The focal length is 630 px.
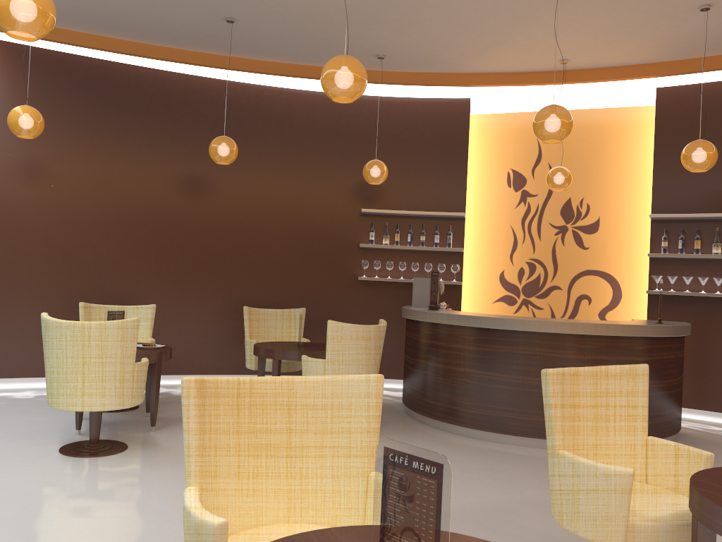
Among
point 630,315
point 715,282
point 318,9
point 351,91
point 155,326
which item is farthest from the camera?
point 630,315

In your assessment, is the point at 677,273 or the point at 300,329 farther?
the point at 677,273

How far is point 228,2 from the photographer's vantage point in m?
6.08

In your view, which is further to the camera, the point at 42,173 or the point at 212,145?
the point at 42,173

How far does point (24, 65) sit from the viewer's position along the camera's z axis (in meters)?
6.94

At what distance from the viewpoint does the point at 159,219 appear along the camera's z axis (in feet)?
24.9

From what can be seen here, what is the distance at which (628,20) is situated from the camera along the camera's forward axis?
6060mm

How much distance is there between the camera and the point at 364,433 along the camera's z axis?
2267mm

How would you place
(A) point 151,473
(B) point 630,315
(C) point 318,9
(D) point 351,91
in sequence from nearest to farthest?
(D) point 351,91, (A) point 151,473, (C) point 318,9, (B) point 630,315

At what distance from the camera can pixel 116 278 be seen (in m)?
7.39

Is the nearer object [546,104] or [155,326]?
[155,326]

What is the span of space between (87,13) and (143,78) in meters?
1.09

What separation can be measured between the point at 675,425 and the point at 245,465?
4.90m

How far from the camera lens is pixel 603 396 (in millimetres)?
3079

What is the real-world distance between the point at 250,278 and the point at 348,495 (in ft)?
19.3

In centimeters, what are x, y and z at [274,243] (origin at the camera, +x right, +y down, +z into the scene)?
(-111, -36, 802)

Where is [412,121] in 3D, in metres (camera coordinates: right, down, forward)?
(0.67, -1.97, 8.21)

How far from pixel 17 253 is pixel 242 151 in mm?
2840

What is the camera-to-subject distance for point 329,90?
3.91 meters

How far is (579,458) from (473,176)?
667 cm

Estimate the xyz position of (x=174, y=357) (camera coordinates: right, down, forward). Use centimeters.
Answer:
(-228, 106, 764)

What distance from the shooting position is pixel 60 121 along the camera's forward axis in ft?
23.4

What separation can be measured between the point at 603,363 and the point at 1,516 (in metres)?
4.48
